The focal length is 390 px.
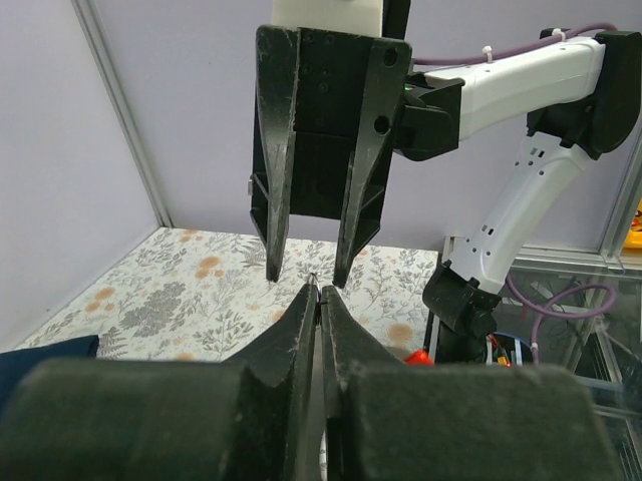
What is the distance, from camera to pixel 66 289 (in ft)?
2.67

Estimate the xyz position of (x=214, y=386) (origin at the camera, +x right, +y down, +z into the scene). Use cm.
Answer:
(-0.9, 1.2, 3.4)

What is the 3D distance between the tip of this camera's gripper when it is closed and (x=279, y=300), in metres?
0.59

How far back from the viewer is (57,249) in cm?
78.9

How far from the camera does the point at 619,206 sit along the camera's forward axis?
2.222ft

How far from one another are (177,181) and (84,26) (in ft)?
1.21

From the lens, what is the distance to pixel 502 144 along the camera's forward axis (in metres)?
0.71

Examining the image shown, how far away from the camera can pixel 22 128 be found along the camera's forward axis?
70.5cm

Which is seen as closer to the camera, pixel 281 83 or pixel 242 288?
pixel 281 83

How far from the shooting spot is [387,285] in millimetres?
731

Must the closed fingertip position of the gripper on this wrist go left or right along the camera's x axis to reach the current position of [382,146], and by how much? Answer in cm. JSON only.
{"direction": "right", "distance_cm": 3.2}

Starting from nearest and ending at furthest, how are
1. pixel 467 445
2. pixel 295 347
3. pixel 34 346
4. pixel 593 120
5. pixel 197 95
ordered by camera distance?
1. pixel 467 445
2. pixel 295 347
3. pixel 593 120
4. pixel 34 346
5. pixel 197 95

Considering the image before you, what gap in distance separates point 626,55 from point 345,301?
1.668 feet

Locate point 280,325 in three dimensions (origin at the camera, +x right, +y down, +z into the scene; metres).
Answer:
(-0.011, 0.021, 0.104)

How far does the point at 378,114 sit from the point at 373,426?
0.17 meters

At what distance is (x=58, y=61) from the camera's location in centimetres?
75.6

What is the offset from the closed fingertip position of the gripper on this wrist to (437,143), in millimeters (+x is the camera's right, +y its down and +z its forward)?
(95, -100, 161)

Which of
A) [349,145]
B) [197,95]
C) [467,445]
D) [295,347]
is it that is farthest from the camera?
[197,95]

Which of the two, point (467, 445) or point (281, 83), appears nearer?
point (467, 445)

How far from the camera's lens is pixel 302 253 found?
84.9 cm

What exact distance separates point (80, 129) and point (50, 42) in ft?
0.54

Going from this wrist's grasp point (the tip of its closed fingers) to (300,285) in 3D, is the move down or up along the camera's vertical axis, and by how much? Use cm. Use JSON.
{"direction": "down", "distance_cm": 5.8}

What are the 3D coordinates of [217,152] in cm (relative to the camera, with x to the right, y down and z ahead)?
(-24.5, -21.5, 89.9)

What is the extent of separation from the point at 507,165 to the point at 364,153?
642 millimetres

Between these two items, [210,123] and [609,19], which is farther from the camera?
[210,123]

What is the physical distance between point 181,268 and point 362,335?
826 millimetres

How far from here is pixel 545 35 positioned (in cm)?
41.7
